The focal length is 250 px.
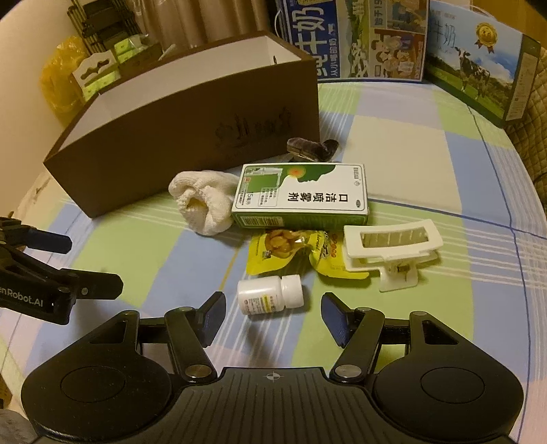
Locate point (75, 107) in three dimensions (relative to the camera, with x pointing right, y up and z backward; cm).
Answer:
(-120.6, 78.2, -105.9)

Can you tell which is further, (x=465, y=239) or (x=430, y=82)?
(x=430, y=82)

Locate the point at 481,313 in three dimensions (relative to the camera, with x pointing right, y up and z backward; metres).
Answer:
(0.183, -0.068, -0.162)

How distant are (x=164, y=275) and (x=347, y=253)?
17.2cm

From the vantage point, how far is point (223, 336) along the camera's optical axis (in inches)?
7.56

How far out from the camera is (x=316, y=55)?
15.01 inches

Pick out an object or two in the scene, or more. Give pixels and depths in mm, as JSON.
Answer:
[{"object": "tabletop", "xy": [410, 143], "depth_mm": 295}, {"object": "little white bottle", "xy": [270, 295], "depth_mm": 182}, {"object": "brown box", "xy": [191, 137], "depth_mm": 258}]

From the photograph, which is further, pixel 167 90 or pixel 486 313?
pixel 167 90

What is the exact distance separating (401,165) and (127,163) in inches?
12.88

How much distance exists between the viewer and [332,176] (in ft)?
0.71

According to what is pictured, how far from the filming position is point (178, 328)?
0.260 feet

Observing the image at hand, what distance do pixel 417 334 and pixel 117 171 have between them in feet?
1.06

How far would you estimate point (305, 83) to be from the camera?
23.6 cm

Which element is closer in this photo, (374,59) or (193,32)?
(374,59)

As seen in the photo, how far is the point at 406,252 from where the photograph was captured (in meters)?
0.18

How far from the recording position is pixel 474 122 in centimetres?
31.6

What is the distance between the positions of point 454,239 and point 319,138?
0.20 m

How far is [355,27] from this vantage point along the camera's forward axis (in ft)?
1.07
